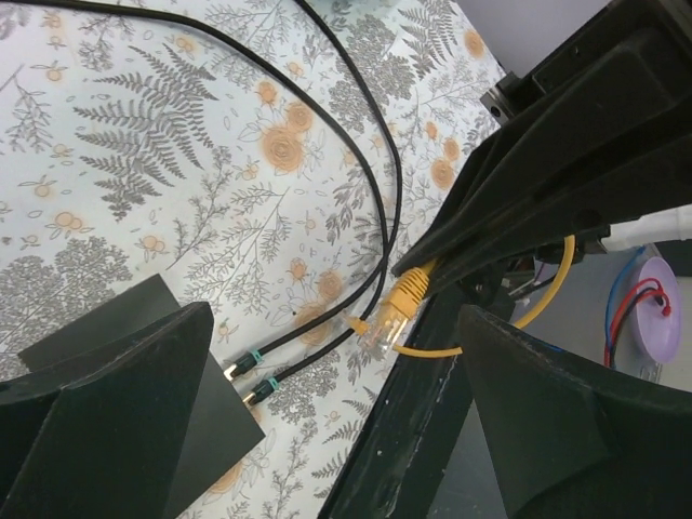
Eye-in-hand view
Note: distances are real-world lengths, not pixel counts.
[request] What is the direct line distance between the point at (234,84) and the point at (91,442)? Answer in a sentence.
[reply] As the crow flies, the point at (234,84) to the point at (91,442) is 371 millimeters.
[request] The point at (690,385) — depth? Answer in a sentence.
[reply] The depth of the point at (690,385) is 856 millimeters.
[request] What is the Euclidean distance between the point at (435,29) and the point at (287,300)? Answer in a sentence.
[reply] Going straight from the point at (435,29) to the point at (287,300) covers 413 millimeters.
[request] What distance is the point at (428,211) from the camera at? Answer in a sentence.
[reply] The range from the camera to the point at (428,211) is 512 millimeters.
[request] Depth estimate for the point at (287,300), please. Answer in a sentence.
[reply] The camera sees the point at (287,300) at a depth of 397 millimeters.
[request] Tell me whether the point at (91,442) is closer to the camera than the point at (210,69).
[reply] yes
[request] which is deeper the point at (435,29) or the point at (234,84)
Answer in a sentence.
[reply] In this photo, of the point at (435,29) and the point at (234,84), the more distant one is the point at (435,29).
